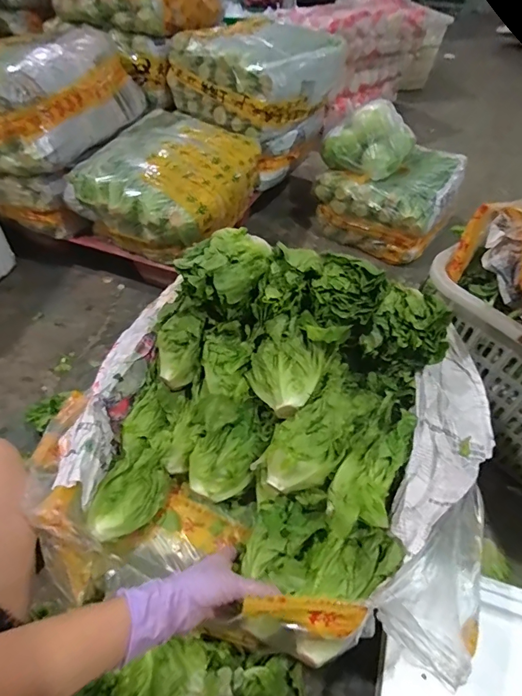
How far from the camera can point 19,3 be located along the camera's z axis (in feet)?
4.60

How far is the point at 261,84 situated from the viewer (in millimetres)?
1193

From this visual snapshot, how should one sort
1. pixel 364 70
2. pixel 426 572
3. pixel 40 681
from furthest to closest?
pixel 364 70
pixel 426 572
pixel 40 681

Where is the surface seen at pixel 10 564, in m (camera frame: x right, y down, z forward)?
(-0.292, 0.253, 0.472)

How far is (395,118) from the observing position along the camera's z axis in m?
1.40

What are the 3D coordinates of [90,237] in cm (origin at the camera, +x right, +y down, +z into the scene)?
(-51.0, -33.0, 120.9)

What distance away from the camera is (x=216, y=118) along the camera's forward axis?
1.33 metres

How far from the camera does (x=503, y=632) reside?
58.8 centimetres

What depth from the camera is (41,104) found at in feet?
3.29

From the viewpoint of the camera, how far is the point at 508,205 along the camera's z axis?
727mm

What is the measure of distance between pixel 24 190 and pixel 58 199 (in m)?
0.08

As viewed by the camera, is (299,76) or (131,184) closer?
(131,184)

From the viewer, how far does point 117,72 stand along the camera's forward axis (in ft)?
3.95

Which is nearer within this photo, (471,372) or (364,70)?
(471,372)

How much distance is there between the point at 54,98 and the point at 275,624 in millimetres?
1231

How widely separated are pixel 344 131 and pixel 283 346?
1.13 metres

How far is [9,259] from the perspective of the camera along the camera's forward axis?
1288 millimetres

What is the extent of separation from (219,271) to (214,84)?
100.9cm

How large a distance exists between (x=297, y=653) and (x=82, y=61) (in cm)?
140.3

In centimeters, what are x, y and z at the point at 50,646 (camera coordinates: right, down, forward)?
(-17.1, 24.2, 32.9)

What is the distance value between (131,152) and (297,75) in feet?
1.86

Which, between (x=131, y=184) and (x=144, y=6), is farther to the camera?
(x=144, y=6)

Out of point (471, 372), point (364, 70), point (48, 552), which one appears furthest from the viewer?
point (364, 70)
